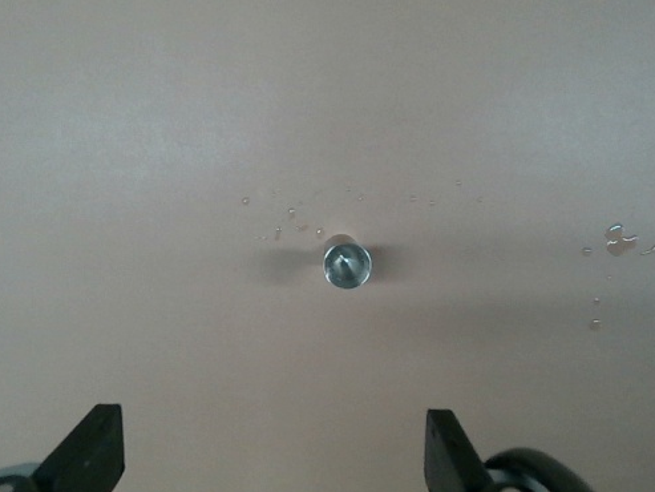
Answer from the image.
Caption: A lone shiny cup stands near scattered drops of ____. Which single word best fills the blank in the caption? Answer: Liquid
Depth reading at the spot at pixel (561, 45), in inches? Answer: The spot at pixel (561, 45) appears at a camera distance of 23.9 inches.
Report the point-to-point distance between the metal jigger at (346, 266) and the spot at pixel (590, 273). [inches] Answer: Measured in 3D, the distance from the metal jigger at (346, 266) to the spot at pixel (590, 273) is 12.0 inches.
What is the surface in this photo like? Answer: It is a plain, smooth, pale beige-grey surface with a soft sheen.
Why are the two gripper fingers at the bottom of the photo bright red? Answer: They aren't red; the gripper fingers are black.
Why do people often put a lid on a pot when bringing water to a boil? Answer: A lid traps heat and steam, so the water boils faster.
